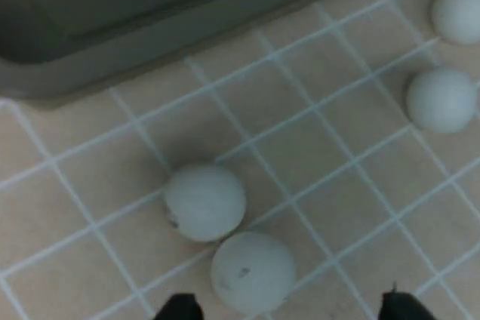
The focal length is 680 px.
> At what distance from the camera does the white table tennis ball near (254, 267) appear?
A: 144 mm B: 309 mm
B
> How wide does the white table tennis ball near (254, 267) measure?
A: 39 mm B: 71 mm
A
